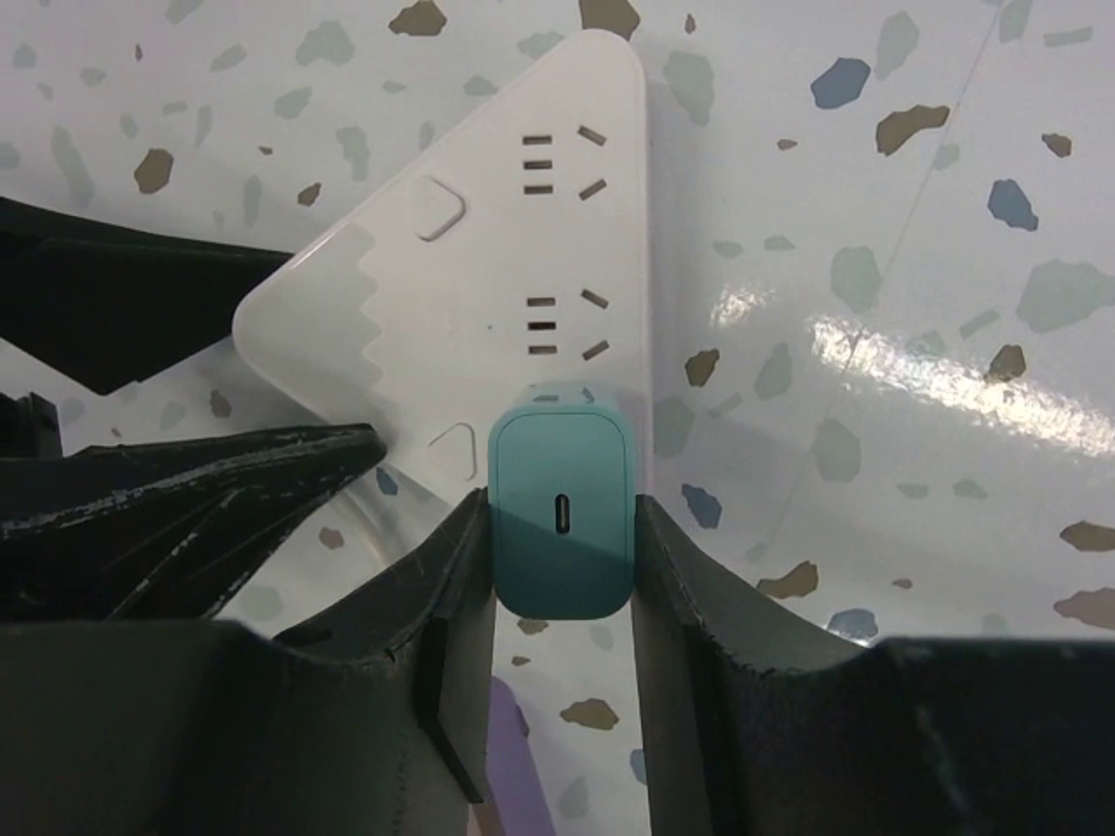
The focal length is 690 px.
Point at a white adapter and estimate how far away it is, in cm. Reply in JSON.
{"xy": [490, 277], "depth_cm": 18.2}
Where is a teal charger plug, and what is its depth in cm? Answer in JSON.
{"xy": [563, 453], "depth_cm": 12.8}
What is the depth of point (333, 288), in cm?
18.5
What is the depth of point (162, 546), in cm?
15.6
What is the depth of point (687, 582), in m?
0.095
